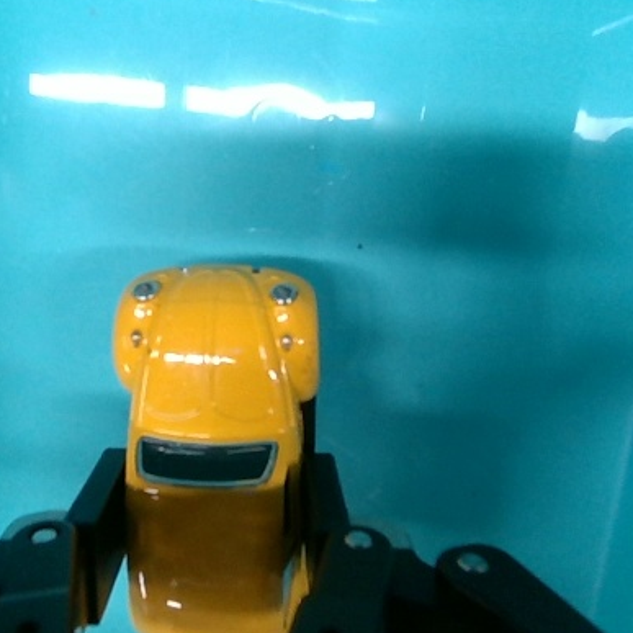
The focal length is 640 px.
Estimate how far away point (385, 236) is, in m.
0.181
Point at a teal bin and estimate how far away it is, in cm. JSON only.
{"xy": [471, 100], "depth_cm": 17.1}
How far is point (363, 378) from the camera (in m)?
0.190
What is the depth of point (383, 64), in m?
0.172
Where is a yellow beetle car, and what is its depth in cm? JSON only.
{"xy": [213, 341], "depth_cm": 13.6}
